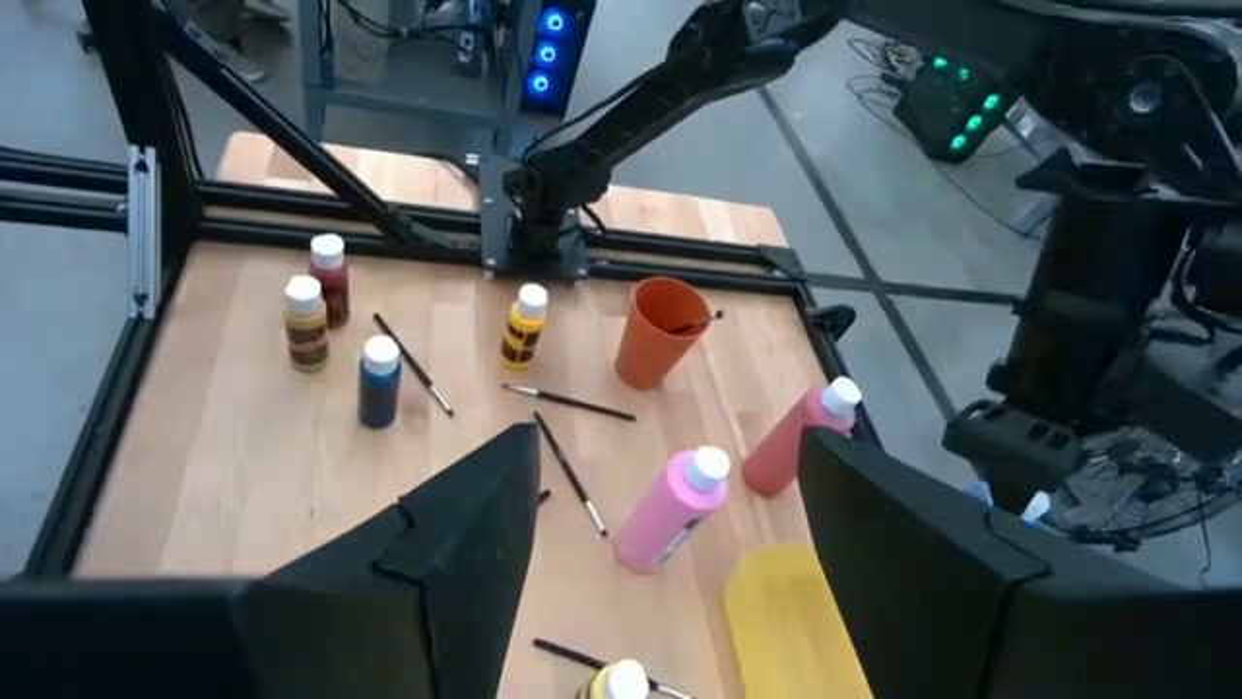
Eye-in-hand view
How long does the orange cup measure from end to end (m)? A rough figure will do. Leave out the unit.
0.12
Could you tell me the width of the orange cup (m)? A rough figure will do. Leave out the unit.
0.07
please estimate depth for the orange cup
Use m. A rough figure will do. Leave out the unit.
0.66
